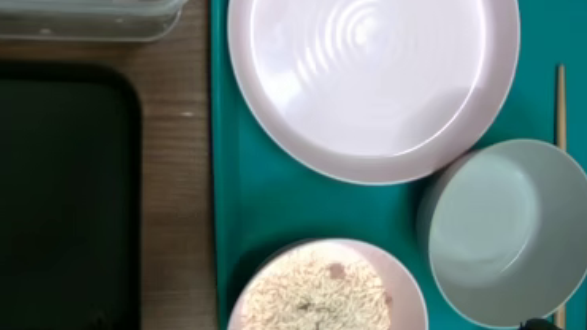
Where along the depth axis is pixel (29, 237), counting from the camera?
About 30cm
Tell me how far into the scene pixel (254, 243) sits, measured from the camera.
About 33cm
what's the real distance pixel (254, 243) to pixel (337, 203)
About 6cm
